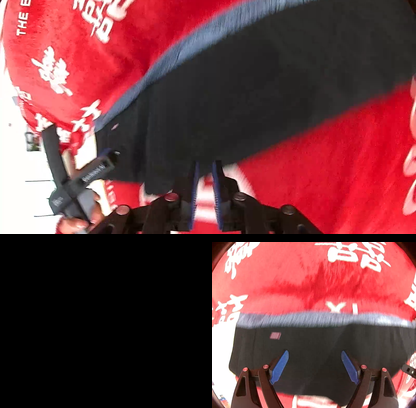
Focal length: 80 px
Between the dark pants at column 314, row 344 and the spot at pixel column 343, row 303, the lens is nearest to the dark pants at column 314, row 344.
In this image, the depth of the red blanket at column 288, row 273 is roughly 14.4 centimeters.
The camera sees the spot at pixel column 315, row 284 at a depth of 17.2 centimeters.
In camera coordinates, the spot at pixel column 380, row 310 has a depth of 14.8 centimeters.
